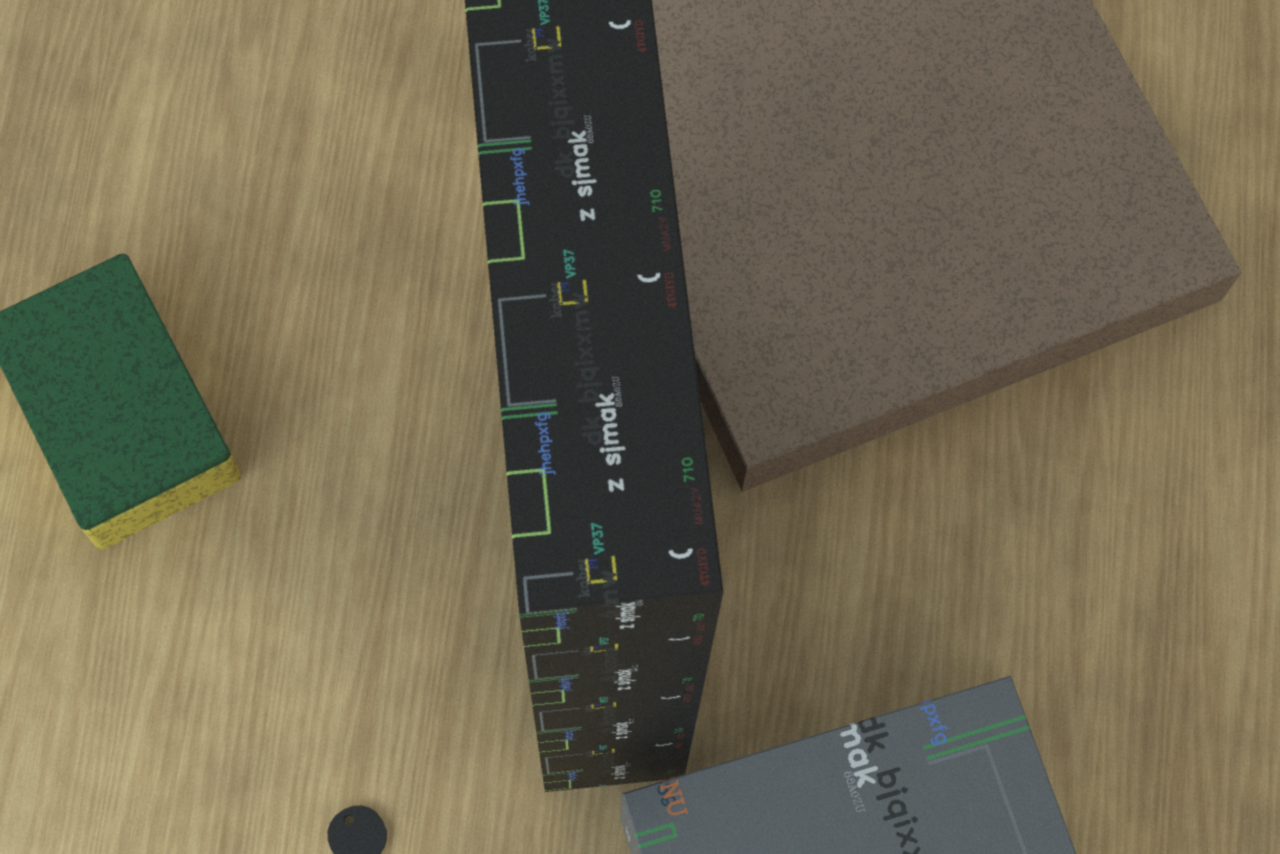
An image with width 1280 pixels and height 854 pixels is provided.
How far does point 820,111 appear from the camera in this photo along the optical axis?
931mm

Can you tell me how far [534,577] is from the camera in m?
0.592

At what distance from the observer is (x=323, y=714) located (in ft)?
2.869

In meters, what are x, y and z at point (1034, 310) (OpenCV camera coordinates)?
(0.165, -0.049, 0.902)

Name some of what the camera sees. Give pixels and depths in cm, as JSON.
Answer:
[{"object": "box", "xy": [595, 385], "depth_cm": 61.0}]

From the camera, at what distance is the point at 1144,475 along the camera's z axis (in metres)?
0.914

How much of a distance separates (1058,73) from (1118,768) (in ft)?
0.981

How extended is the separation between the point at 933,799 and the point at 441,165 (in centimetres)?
35.5

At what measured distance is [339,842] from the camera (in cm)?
85.4

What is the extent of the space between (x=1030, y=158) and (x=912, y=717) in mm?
259

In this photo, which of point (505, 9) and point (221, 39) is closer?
point (505, 9)

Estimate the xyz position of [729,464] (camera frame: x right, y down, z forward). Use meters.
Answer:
(0.038, 0.016, 0.911)

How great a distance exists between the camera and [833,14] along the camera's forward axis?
37.26 inches

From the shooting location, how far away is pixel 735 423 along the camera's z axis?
0.883 m

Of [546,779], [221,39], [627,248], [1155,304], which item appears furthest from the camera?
[221,39]

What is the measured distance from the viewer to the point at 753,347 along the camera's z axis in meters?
0.895

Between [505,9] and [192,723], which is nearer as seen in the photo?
[505,9]

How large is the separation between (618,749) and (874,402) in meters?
0.190
